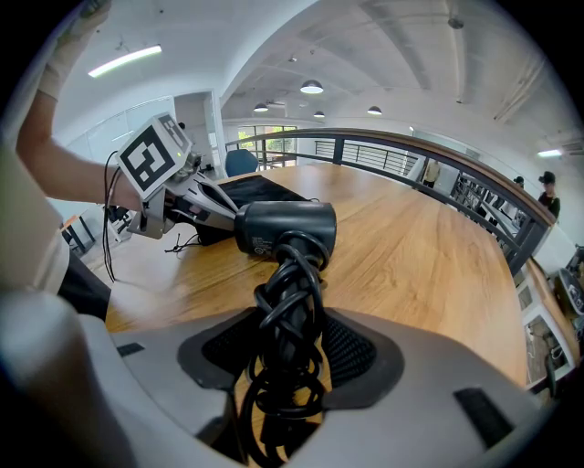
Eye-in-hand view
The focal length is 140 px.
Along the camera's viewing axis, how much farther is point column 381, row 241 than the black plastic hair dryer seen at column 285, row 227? 8.3 centimeters
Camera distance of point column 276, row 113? 437.0 centimeters
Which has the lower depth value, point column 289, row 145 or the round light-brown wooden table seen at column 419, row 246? the round light-brown wooden table seen at column 419, row 246
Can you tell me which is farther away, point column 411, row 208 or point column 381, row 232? point column 411, row 208
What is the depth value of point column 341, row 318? 7.2 centimeters
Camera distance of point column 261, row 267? 17.3 centimeters
